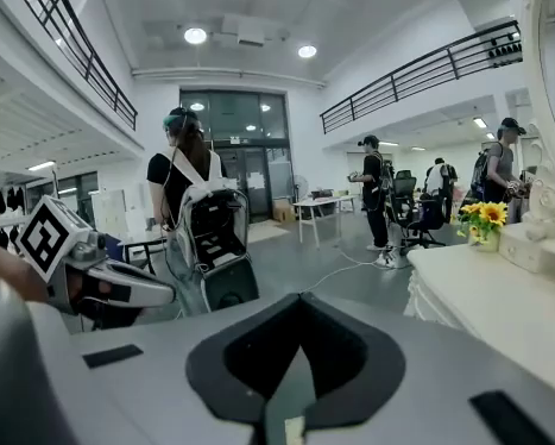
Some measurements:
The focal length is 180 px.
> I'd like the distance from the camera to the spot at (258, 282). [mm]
2131 mm.
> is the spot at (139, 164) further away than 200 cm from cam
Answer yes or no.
Yes.
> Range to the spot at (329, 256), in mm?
2531 mm.
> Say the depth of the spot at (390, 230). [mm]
3132 mm.
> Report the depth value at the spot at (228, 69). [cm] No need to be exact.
418 cm.
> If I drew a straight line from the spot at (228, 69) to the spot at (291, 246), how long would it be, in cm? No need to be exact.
522 cm.
